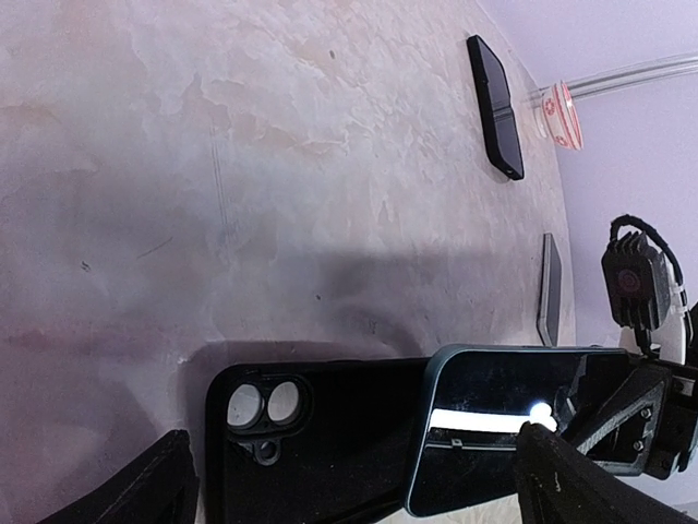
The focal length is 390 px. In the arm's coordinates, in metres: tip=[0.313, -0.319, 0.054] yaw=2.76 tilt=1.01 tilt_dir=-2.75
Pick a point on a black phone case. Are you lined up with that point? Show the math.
Black phone case: pixel (338, 472)
Where the gripper would land if lowered straight down: (257, 426)
Gap right in the image ≈ 0.039 m
Gap up in the image ≈ -0.027 m
Image right, in the arm's axes = (cos(yaw), sin(yaw)) = (cos(2.76), sin(2.76)) = (-0.928, 0.372)
Image up, in the arm's axes = (-sin(yaw), cos(yaw)) = (-0.372, -0.928)
Move = gap right · image right + gap up · image up = 0.039 · (-0.928, 0.372) + (-0.027) · (-0.372, -0.928) = (-0.026, 0.040) m
Goal = tip + move = (0.313, -0.319) + (-0.026, 0.040) = (0.287, -0.279) m
Distance to move = √((-0.026)² + 0.040²) = 0.048 m
Lined up (within 0.02 m)? 0.048 ≥ 0.02, so no
